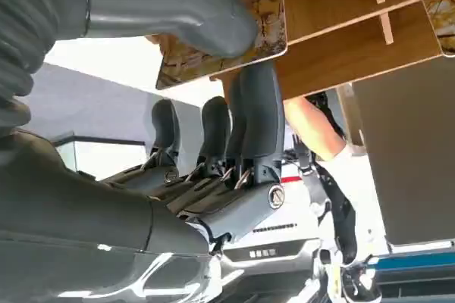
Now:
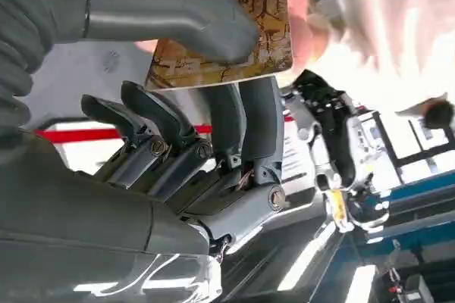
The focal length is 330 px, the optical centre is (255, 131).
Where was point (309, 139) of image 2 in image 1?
[320, 214]
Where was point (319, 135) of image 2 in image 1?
[329, 212]
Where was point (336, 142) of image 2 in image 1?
[343, 219]
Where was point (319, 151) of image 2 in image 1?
[327, 226]
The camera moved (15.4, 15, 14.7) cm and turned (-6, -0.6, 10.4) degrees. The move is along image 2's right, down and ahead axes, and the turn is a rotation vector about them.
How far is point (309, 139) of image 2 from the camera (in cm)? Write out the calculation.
Match in image 1: (320, 214)
Lens distortion: small
Corrected for the turn = (320, 214) rotated by (6, 0.6, -10.4) degrees = (333, 165)
Shift in y = 165 - 139 = 26 px
Pixels from centre = 165 - 131 = 34 px
Depth = (focal length * move down - pixels from centre * move ahead) / shift = (330 * 15 - 34 * 14.7) / 26 = (4950 - 499.8) / 26 = 4450.2 / 26 = 171.2 cm
